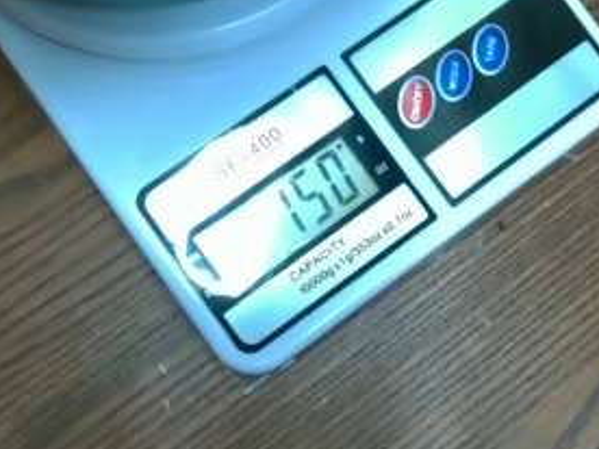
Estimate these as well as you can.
- Let me know the length of the display @ column 300, row 204.
- 2.1in.
- How wide does the hand have to open to take the display @ column 300, row 204?
- 0.8in.
- How far is the display @ column 300, row 204 from me, looking through this camera?
- 8.0in.
- Distance of the scale @ column 300, row 120 from the lens?
- 8.1in.
- Compute the norm of the vector from the display @ column 300, row 204 to the scale @ column 300, row 120.
- 1.0in.
